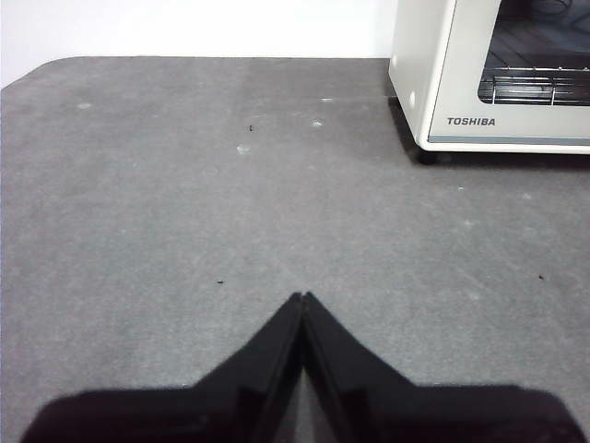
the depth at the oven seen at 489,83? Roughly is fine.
345 mm
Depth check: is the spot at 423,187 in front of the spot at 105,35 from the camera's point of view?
yes
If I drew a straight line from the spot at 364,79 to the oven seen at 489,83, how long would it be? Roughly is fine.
284 mm
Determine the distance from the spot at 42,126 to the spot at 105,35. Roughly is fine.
274 mm
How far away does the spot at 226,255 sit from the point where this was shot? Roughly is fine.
301 mm
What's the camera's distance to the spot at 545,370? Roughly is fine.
229 mm
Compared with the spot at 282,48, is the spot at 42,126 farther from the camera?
no
